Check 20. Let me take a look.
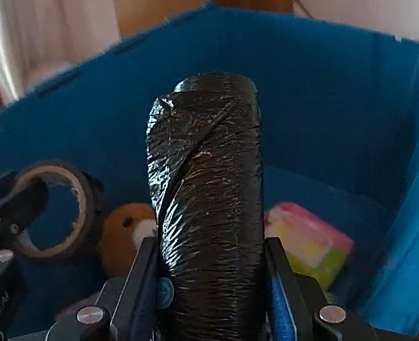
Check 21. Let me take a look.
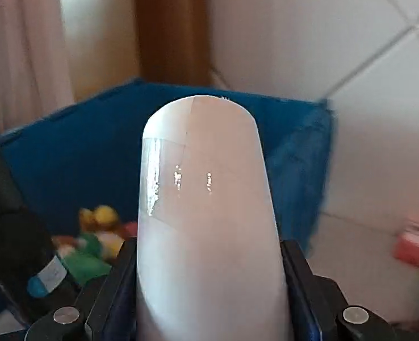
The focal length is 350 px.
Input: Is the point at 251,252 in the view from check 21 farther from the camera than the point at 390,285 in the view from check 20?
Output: no
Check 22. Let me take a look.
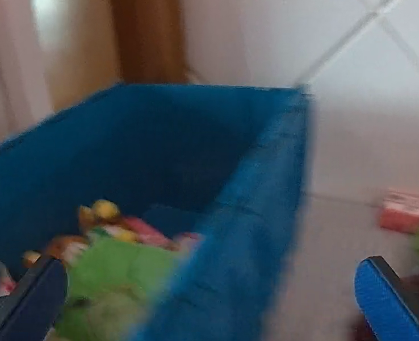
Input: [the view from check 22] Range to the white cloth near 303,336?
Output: 461 millimetres
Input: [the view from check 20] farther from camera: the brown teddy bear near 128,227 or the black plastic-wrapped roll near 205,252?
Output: the brown teddy bear
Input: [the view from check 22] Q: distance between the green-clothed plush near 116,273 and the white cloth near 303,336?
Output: 288 millimetres
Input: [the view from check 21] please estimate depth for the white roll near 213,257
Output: 88 millimetres
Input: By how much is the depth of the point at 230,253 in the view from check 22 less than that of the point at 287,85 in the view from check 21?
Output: 426 millimetres
